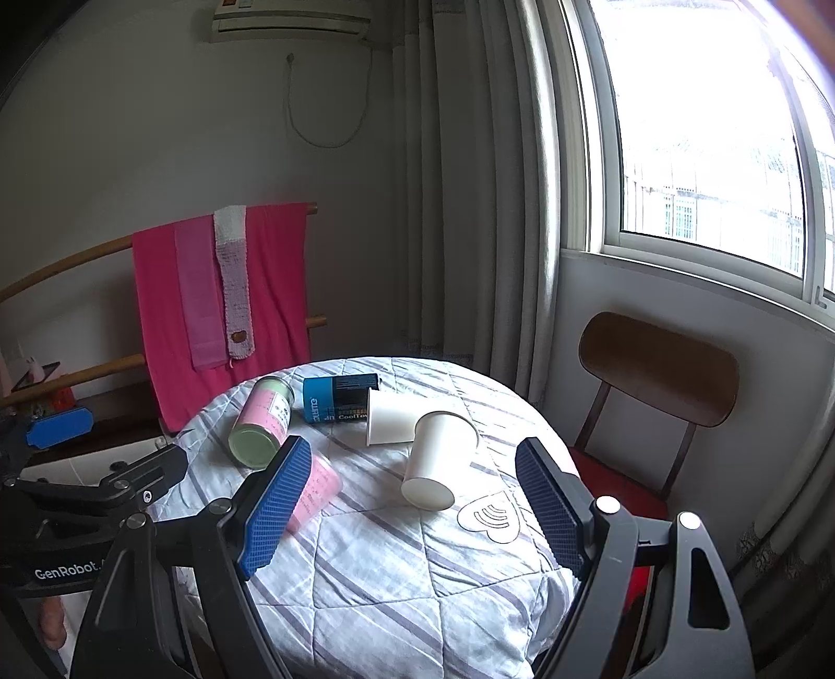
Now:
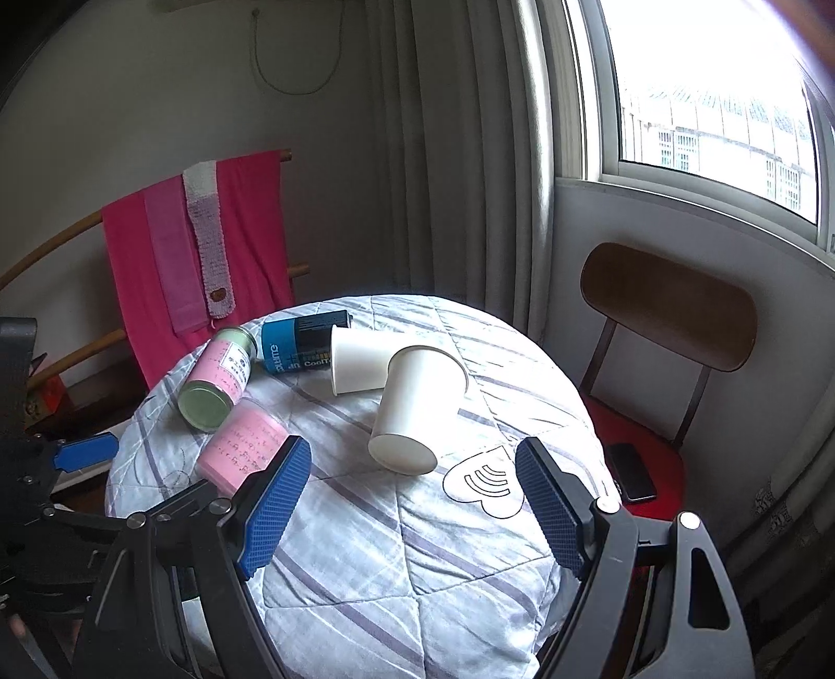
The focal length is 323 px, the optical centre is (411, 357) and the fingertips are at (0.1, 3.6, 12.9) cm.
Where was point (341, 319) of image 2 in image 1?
[372, 381]
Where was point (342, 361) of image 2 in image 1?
[377, 419]
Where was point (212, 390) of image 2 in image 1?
[263, 434]
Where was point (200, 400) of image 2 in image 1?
[250, 440]
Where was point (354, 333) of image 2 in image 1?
[385, 396]
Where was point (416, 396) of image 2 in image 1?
[439, 450]
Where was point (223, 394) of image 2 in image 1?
[273, 438]
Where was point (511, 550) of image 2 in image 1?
[509, 566]
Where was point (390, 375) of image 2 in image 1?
[418, 433]
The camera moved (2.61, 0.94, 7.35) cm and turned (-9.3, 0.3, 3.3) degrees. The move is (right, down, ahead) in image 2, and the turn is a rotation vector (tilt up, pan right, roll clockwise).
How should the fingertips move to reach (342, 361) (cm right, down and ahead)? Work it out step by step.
Match in image 1: (377, 419)
Lens distortion: small
Without the rotation = (377, 419) rotated by (9.3, -0.3, -3.3) degrees = (378, 368)
Parallax in x = 378 - 342 = 36 px
Pixels from centre = 378 - 411 = -33 px
Depth = (focal length · move right - pixels from centre · move ahead) / parallax = (323 · 2.61 - (-33) · 7.35) / 36 = (843.03 - (-242.55)) / 36 = 1085.58 / 36 = 30.2 cm
Right of the camera = (x - centre x) · depth / focal length = (342 - 411) · 30.2 / 323 = -6.5 cm
Down from the camera = (y - centre y) · depth / focal length = (361 - 357) · 30.2 / 323 = 0.4 cm
Offset = (right, down, depth) - fingertips = (-6.5, 0.4, 30.2) - (0.1, 3.6, 12.9) = (-6.6, -3.2, 17.3) cm
Would closing now pinch that exact spot? no
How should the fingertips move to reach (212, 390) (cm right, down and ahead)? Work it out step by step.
Match in image 1: (263, 434)
Lens distortion: too large to triangulate
Estimated depth ≈ 26.7 cm
Right of the camera ≈ -19.2 cm
Down from the camera ≈ 3.2 cm
Offset = (right, down, depth) - fingertips = (-19.2, 3.2, 26.7) - (0.1, 3.6, 12.9) = (-19.3, -0.4, 13.8) cm
Would closing now pinch that exact spot? no
